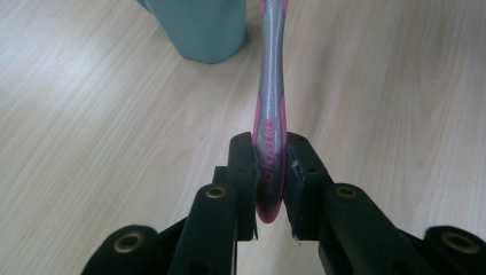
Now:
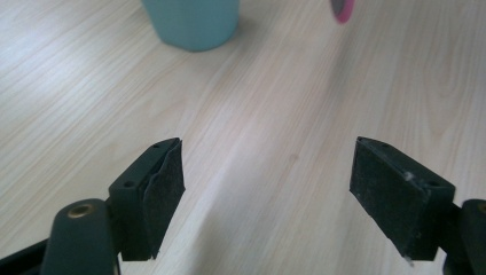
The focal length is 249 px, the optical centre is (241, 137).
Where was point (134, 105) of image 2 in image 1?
[172, 119]
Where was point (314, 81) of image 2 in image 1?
[318, 78]
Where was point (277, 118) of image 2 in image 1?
[290, 115]
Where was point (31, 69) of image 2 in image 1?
[84, 97]
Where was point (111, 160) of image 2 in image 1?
[164, 166]
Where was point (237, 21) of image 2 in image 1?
[245, 29]
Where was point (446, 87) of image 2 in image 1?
[436, 68]
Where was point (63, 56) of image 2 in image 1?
[106, 83]
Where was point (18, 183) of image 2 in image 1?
[101, 191]
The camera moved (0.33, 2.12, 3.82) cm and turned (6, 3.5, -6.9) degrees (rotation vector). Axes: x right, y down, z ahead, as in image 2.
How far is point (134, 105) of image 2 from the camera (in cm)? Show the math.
Same point in image 1: (172, 119)
Lens distortion: small
Corrected for the turn = (172, 119) rotated by (-6, -3.5, 6.9) degrees = (157, 136)
Disparity in y = 136 - 105 = 31 px
Pixels from centre = 136 - 137 = -1 px
Depth = (focal length * move down - pixels from centre * move ahead) / disparity = (249 * 2.12 - (-1) * 3.82) / 31 = (527.88 - (-3.82)) / 31 = 531.7 / 31 = 17.2 cm
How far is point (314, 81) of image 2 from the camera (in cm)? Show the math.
Same point in image 1: (318, 78)
Lens distortion: small
Corrected for the turn = (318, 78) rotated by (-6, -3.5, 6.9) degrees = (305, 114)
Disparity in y = 114 - 81 = 33 px
Pixels from centre = 114 - 137 = -23 px
Depth = (focal length * move down - pixels from centre * move ahead) / disparity = (249 * 2.12 - (-23) * 3.82) / 33 = (527.88 - (-87.86)) / 33 = 615.74 / 33 = 18.7 cm
